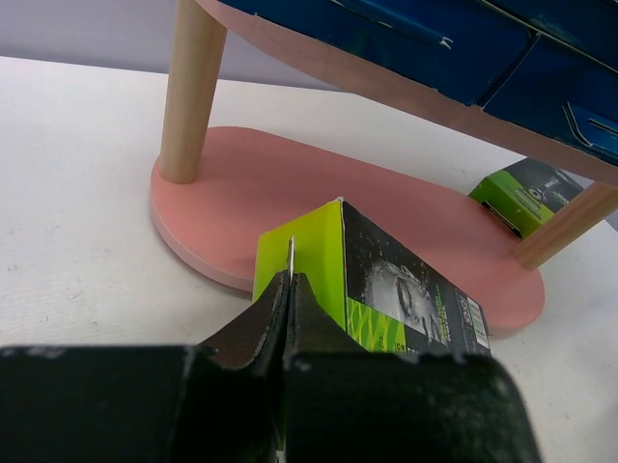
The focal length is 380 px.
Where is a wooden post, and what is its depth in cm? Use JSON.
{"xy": [200, 36], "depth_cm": 21.2}
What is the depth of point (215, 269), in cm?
26.4
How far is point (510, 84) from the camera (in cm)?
15.1
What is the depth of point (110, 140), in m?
0.34
